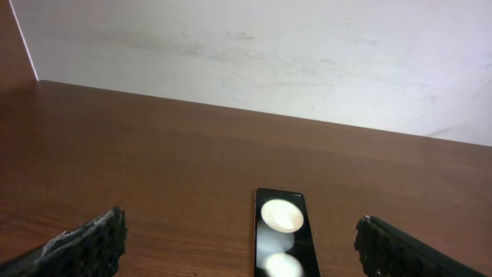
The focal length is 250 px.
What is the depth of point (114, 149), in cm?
41.5
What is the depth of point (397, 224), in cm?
34.7
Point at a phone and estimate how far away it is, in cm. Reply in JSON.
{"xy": [284, 243], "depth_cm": 28.9}
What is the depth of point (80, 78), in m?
0.627
